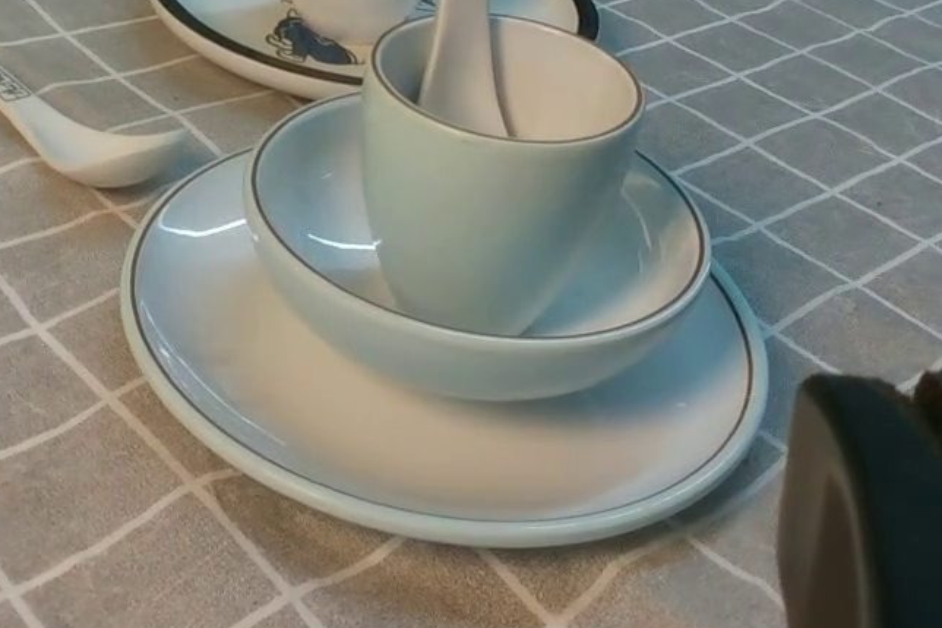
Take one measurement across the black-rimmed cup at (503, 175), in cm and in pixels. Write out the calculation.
Physical size ≈ 6.6 cm
Edge pixels: (363, 151), (616, 196)
Apparent size = √((616 - 363)² + (196 - 151)²) = 257 px
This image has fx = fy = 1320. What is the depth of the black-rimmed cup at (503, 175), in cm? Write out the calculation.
Depth = focal length · physical size / apparent size = 1320 · 6.6 / 257 = 33.9 cm
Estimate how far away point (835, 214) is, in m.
0.48
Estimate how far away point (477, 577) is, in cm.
31.6
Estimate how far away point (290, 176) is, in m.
0.38
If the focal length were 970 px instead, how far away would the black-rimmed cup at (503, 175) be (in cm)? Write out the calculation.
Depth = focal length · physical size / apparent size = 970 · 6.6 / 257 = 24.9 cm
